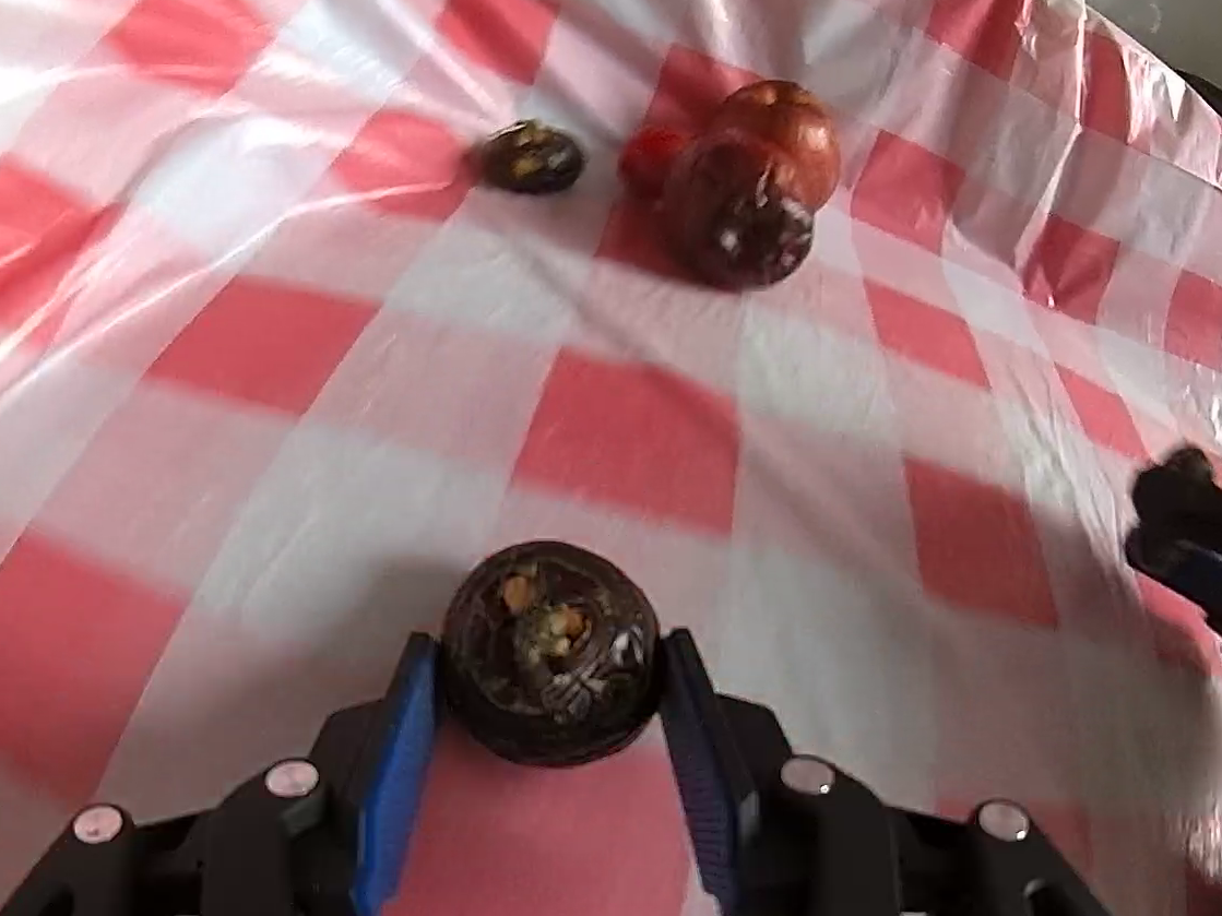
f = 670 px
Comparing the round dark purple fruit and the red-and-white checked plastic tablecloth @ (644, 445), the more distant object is the red-and-white checked plastic tablecloth.
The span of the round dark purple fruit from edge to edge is 3.6 cm.
